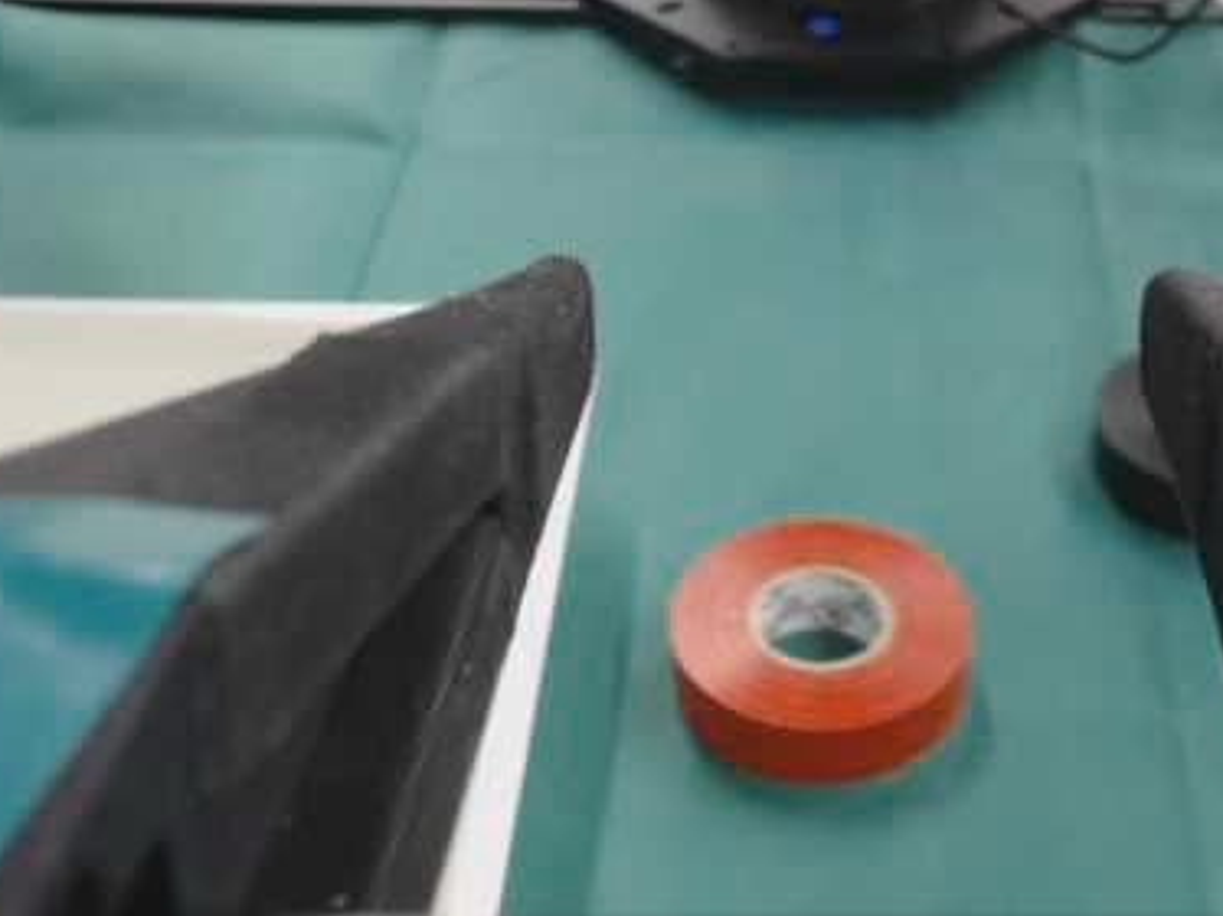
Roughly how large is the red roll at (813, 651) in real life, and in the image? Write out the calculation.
Real span: about 7.2 cm
Opposite edges: (675, 651), (969, 651)
Apparent span = 969 - 675 = 294 px
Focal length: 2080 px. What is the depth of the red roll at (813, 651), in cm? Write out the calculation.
Distance = focal length * real span / apparent span = 2080 * 7.2 / 294 = 50.9 cm
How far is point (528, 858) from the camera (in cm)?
47.5
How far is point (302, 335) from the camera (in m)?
0.58
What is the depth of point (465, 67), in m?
0.81
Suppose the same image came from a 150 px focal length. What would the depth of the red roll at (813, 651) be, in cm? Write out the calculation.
Distance = focal length * real span / apparent span = 150 * 7.2 / 294 = 3.7 cm
